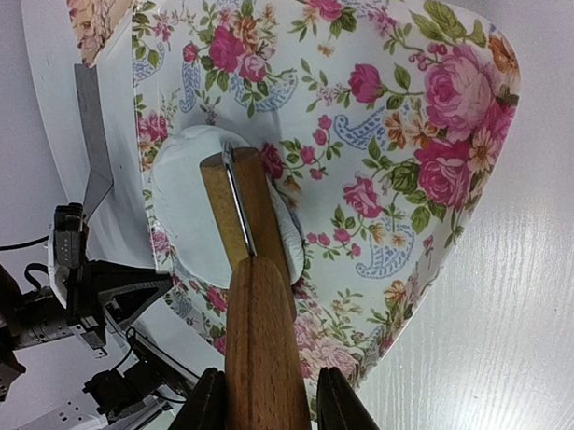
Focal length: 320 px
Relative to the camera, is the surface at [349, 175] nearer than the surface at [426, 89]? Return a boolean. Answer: False
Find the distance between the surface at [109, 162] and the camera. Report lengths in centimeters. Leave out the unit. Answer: 26.6
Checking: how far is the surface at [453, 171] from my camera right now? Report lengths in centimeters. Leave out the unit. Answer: 10.3
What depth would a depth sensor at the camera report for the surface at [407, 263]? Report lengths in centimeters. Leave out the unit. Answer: 12.8
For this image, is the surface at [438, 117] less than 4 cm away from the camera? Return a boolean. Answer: False
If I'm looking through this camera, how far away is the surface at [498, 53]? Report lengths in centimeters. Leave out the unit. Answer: 7.6
